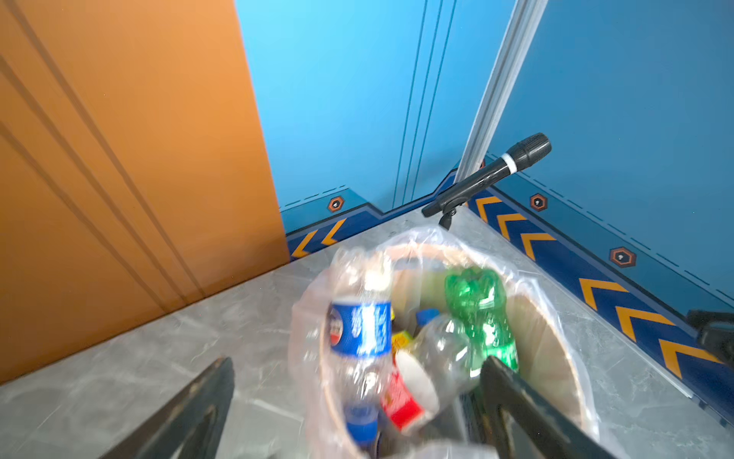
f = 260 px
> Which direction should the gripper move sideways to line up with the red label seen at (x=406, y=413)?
Right
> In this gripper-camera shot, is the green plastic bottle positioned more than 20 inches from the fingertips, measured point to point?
No
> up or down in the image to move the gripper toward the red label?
Down
